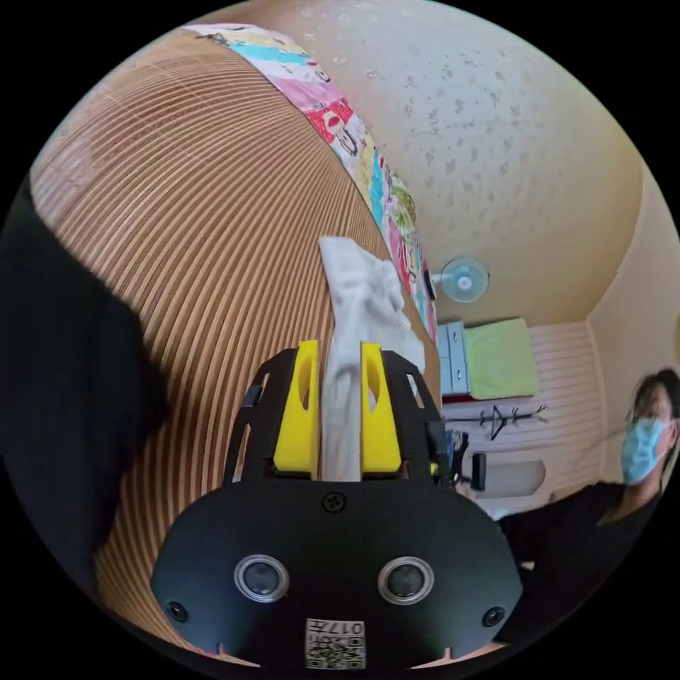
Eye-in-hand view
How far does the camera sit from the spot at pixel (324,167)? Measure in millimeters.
247 millimeters

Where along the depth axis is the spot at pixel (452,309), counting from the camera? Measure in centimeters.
185.9 centimeters

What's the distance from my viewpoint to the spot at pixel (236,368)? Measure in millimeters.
121 millimeters

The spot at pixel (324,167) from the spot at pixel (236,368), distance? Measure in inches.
13.2 inches

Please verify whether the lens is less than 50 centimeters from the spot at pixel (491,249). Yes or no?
no

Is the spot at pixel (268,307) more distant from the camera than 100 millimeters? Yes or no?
yes

